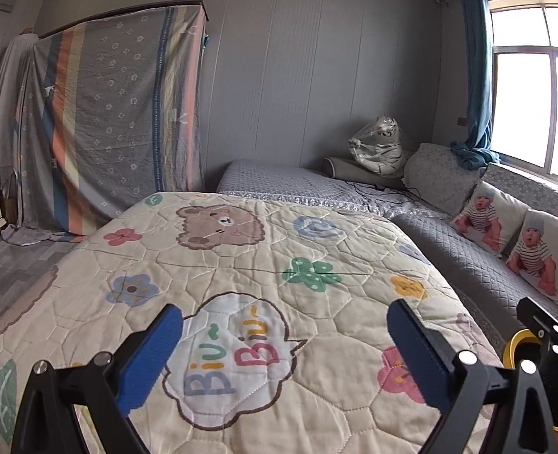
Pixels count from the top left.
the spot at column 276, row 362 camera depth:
235 mm.
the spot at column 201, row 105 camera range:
1816 mm.
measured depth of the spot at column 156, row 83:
1260 mm.
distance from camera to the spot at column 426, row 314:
308 mm.
